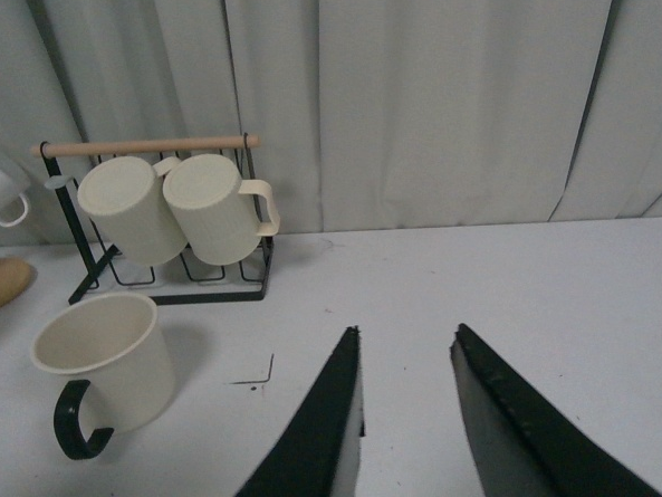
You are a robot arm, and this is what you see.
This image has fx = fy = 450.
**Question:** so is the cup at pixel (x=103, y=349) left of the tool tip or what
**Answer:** yes

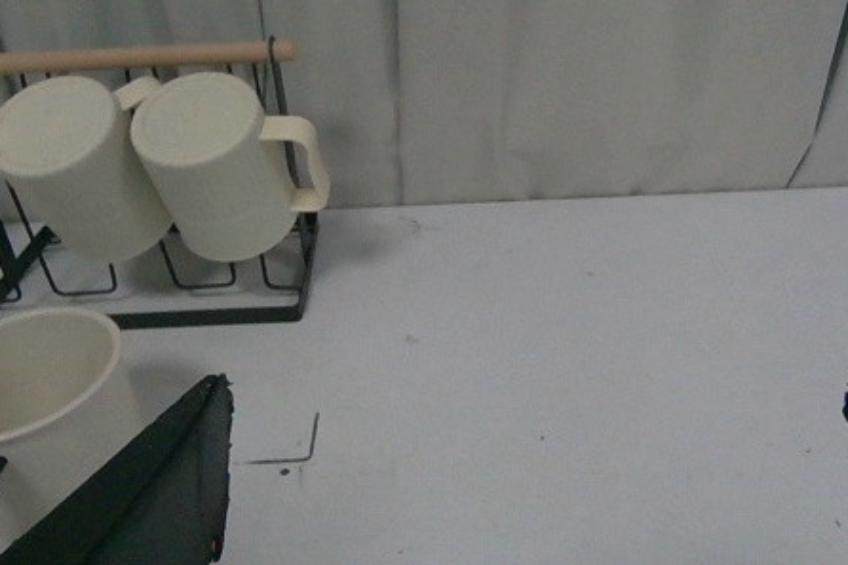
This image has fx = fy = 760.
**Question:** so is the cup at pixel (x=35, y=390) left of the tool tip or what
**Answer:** yes

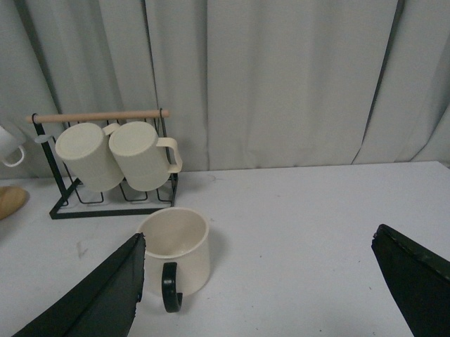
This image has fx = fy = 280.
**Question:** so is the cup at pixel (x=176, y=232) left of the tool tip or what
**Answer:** yes

